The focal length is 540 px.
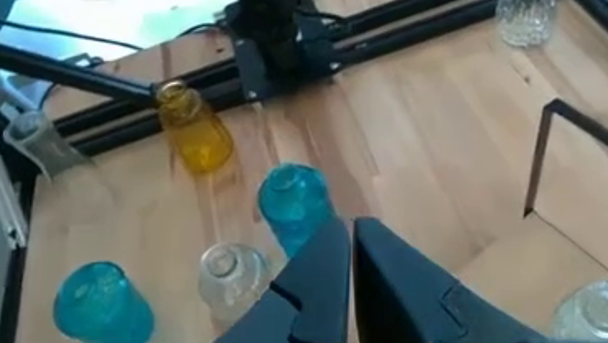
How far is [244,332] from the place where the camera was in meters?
0.06

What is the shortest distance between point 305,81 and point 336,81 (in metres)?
0.04

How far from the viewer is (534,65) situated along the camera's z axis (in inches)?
24.03

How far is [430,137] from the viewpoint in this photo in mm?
585

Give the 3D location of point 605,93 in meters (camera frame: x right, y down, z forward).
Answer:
(0.321, -0.084, 0.566)

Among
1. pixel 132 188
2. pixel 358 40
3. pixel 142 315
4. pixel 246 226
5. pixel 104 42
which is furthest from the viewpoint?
pixel 104 42

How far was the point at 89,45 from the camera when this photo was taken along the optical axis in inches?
34.08

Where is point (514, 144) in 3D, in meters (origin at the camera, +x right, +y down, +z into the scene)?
(0.219, -0.029, 0.556)

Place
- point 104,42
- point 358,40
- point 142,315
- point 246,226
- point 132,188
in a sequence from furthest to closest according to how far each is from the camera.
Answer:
point 104,42, point 358,40, point 132,188, point 246,226, point 142,315

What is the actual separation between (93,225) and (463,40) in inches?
19.75

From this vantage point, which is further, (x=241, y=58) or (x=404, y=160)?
(x=241, y=58)

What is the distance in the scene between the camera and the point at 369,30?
27.96 inches

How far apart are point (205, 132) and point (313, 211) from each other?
0.19 meters

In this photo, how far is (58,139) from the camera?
1.864 ft

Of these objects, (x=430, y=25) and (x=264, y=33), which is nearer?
(x=264, y=33)

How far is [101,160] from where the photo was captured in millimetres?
688

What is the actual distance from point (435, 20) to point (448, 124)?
0.548ft

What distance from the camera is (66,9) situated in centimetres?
239.3

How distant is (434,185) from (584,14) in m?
0.30

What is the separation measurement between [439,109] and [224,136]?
9.74 inches

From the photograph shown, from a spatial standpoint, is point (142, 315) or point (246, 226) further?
point (246, 226)

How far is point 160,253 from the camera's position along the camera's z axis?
578mm

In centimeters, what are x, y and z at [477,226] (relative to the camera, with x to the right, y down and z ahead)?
(16.4, 5.2, 51.2)
